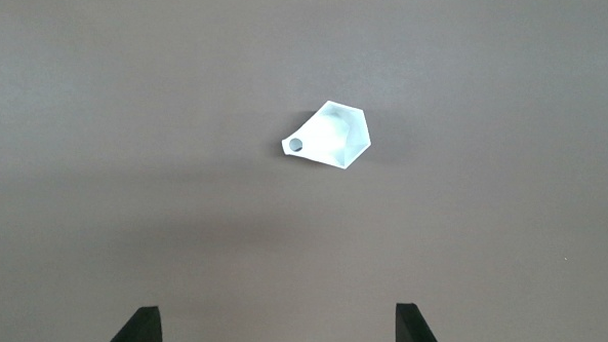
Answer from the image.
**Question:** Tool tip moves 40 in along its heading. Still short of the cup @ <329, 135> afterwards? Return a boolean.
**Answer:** False

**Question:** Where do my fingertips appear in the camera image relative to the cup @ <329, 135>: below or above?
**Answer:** Below

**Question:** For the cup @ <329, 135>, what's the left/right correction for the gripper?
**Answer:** 4.8 cm right

